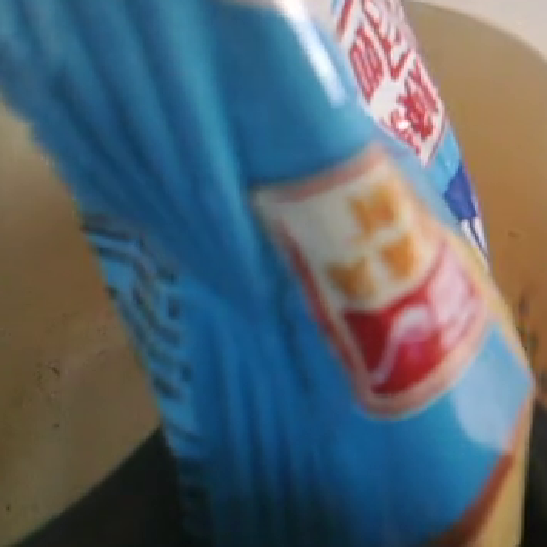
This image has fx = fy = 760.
Operator: Camera distance of the circle bin seen at (25, 490)?
Robot: Approximately 25.4 cm
Operator: Could you work out how far sideways the hand needs to shift to line up with the circle bin seen at (25, 490)?
Robot: 11.0 cm to the left
